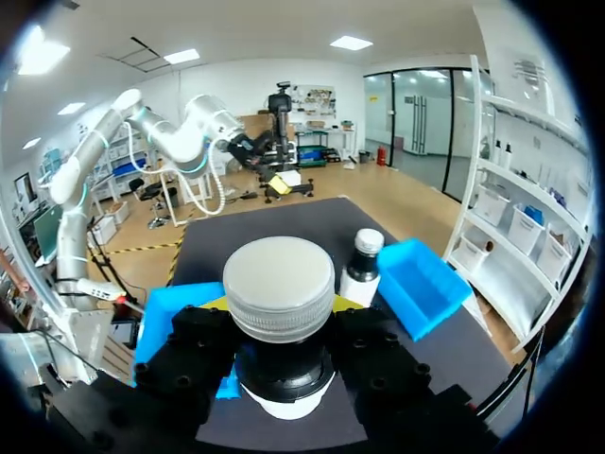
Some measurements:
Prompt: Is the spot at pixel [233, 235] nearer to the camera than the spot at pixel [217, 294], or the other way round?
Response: the spot at pixel [217, 294]

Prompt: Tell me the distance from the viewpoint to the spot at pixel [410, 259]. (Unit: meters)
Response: 0.48 m

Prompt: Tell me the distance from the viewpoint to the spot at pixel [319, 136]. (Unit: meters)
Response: 4.25 m

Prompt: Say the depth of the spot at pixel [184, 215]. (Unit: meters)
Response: 2.41 m

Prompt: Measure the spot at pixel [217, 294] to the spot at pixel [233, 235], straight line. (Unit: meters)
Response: 0.30 m

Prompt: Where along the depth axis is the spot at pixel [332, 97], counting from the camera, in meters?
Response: 4.05 m

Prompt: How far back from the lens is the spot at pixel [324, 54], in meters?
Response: 3.15 m

